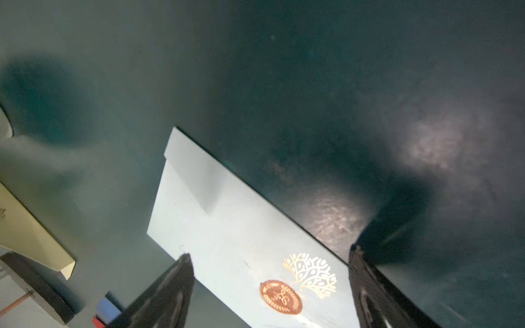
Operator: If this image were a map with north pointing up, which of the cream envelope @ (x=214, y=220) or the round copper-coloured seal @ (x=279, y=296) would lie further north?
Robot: the cream envelope
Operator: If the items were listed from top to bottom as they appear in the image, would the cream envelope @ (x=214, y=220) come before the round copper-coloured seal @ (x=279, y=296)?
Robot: yes
